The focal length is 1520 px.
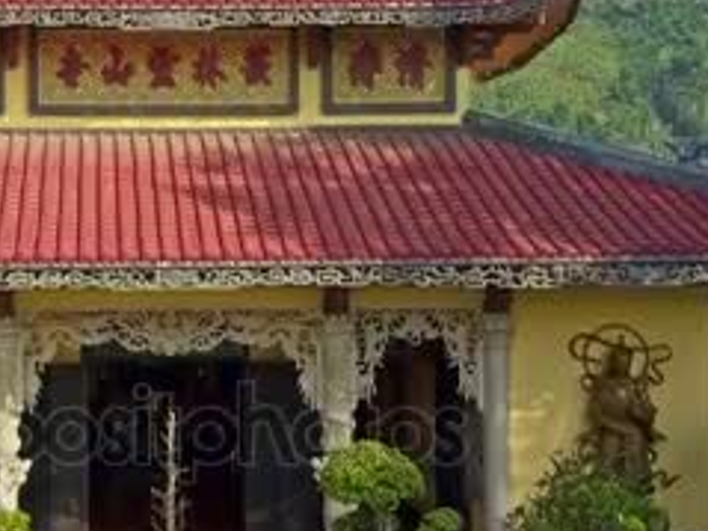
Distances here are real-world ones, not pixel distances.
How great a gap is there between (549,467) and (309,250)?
291cm

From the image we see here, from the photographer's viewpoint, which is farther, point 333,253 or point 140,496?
point 140,496

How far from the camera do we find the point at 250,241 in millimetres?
12048

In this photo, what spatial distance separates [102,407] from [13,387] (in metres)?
3.13

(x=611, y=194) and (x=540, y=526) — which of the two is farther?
(x=611, y=194)

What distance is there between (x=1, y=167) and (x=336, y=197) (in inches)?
116

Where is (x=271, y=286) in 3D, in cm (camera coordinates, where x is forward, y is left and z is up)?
(1202, 65, -16)

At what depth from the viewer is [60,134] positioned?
1365 cm

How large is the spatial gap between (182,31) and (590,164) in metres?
3.85

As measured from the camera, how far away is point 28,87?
539 inches

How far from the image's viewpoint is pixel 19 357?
12.6 meters

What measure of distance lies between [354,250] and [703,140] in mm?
3805

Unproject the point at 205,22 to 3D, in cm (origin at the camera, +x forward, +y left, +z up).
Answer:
(1327, 129, 213)

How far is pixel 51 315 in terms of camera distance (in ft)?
41.9

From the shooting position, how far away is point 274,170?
13344 millimetres

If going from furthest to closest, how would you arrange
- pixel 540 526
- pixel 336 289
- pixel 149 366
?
pixel 149 366 → pixel 336 289 → pixel 540 526

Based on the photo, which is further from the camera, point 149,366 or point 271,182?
point 149,366

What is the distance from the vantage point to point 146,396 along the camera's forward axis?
15835mm

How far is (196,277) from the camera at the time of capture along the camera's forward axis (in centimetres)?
1169

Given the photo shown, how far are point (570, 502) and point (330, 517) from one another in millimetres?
2645

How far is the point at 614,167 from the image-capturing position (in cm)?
1386

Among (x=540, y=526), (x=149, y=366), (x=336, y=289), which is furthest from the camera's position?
(x=149, y=366)

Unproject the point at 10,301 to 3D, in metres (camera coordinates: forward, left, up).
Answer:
(12.56, 2.88, -0.30)
